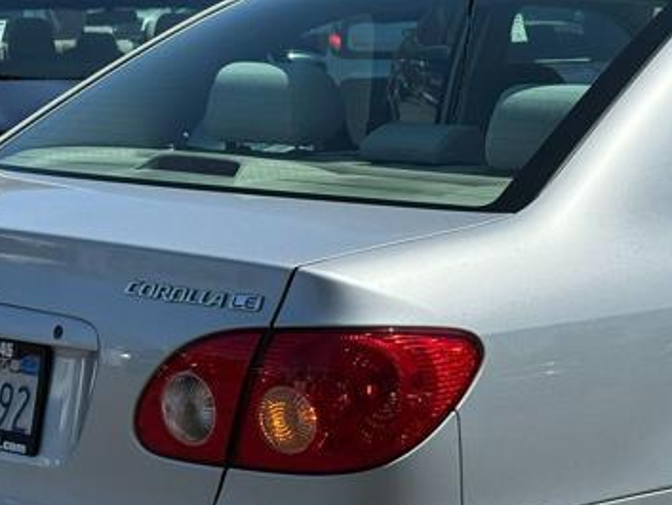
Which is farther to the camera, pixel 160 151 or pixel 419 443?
pixel 160 151

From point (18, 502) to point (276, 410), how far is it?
54cm

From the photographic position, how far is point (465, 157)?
3.34 m

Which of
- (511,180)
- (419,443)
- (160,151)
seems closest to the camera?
(419,443)

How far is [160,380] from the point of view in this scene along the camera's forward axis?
2661 mm

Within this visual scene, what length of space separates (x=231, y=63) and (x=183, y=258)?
4.18 feet

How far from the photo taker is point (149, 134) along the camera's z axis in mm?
3792

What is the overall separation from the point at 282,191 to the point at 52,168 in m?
0.67

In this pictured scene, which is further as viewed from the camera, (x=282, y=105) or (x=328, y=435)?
(x=282, y=105)

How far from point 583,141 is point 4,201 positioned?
1076 millimetres

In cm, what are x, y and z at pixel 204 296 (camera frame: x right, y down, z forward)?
(-20, 7, 265)

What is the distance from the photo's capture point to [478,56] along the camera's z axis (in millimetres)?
3740

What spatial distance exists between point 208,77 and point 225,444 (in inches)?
58.5

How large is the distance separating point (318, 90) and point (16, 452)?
4.20 ft

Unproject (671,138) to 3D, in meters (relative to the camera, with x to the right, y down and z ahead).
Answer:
(0.59, -0.20, 3.02)

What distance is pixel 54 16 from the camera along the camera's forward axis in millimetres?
9778

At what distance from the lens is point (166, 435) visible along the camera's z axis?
8.74 ft

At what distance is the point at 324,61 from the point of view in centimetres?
394

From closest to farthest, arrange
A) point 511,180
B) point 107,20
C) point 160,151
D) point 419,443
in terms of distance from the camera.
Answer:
1. point 419,443
2. point 511,180
3. point 160,151
4. point 107,20

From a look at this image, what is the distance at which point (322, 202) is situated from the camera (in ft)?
10.1

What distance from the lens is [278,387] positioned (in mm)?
2568

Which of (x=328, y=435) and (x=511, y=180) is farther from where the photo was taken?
(x=511, y=180)

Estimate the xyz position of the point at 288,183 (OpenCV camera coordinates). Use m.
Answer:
(-0.09, -0.13, 3.29)
